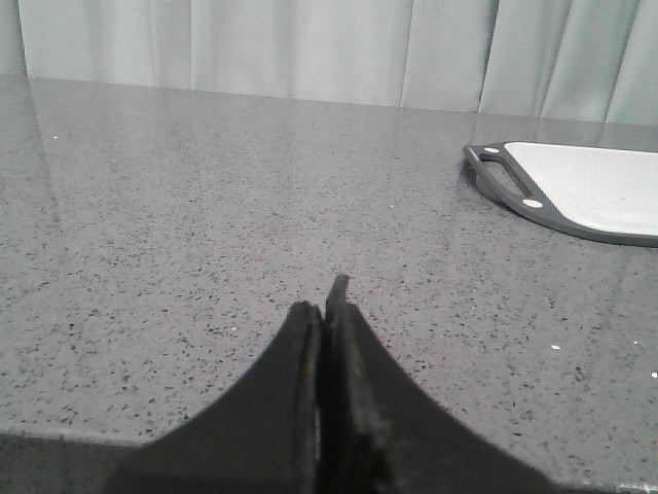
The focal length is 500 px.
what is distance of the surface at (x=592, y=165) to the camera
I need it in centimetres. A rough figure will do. 53 cm
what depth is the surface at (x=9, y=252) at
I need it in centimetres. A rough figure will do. 30 cm
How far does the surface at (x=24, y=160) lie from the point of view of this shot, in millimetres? 450 mm
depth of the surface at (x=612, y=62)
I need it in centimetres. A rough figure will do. 74 cm
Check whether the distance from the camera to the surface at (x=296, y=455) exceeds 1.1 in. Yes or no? Yes
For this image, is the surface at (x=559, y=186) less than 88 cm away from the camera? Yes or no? Yes
